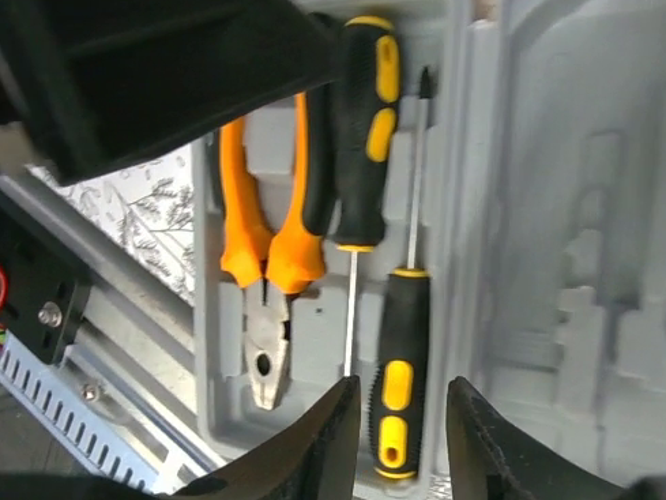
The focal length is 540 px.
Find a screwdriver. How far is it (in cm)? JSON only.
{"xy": [405, 330], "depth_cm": 20.3}
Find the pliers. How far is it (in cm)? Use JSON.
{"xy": [271, 266], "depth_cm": 22.2}
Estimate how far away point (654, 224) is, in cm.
17.5
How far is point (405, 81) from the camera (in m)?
0.202
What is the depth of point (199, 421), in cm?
25.8
